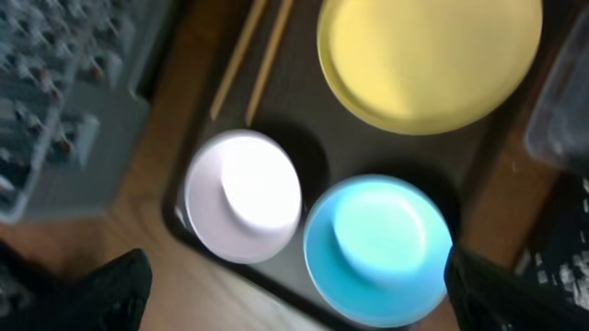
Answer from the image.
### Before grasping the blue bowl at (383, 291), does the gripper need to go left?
no

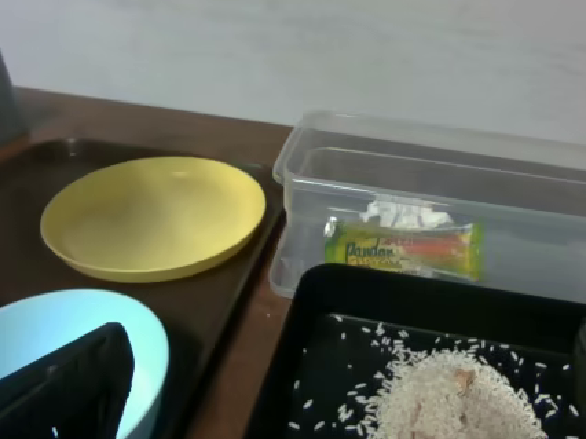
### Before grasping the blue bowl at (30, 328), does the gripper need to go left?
yes

